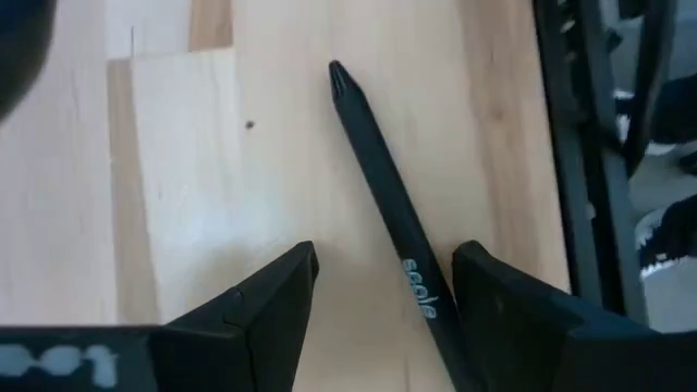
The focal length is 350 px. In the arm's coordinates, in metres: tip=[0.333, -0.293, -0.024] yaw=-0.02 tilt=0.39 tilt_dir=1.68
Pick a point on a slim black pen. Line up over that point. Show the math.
Slim black pen: pixel (380, 196)
Spot straight below the gripper: (383, 261)
Offset right in the picture: about -0.002 m
Offset up in the picture: about 0.019 m
Picture right, in the arm's axes = (cos(yaw), sin(yaw)) = (cos(-0.02), sin(-0.02)) = (1.000, -0.020)
Picture up, in the arm's axes = (-sin(yaw), cos(yaw)) = (0.020, 1.000)
Move = offset right * picture right + offset up * picture up = -0.002 * (1.000, -0.020) + 0.019 * (0.020, 1.000) = (-0.002, 0.019) m
New position = tip + move = (0.333, -0.293) + (-0.002, 0.019) = (0.331, -0.274) m
Length of the move = sqrt((-0.002)^2 + 0.019^2) = 0.019 m
Lined up to begin with (within 0.02 m)? 0.019 < 0.02, so yes
